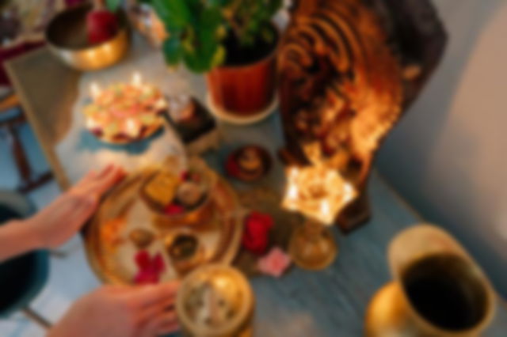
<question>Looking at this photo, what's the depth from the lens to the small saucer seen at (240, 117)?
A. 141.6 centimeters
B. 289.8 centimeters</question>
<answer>A.</answer>
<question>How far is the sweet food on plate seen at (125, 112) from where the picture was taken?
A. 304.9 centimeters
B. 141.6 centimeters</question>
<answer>B.</answer>
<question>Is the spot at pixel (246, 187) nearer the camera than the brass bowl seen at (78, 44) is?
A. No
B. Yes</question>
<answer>B.</answer>
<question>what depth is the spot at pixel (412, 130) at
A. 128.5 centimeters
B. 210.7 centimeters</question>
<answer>A.</answer>
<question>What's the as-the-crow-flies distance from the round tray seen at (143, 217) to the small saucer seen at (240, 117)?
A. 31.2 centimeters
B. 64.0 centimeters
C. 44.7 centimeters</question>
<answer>A.</answer>
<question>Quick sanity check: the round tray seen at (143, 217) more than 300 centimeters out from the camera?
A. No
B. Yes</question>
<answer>A.</answer>
